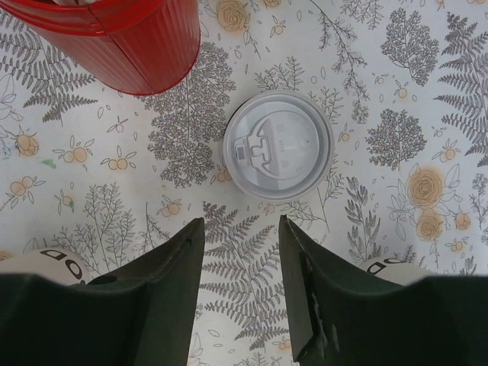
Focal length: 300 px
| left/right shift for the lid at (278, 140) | 30 mm to the right |
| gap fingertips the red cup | 110 mm |
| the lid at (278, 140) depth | 258 mm |
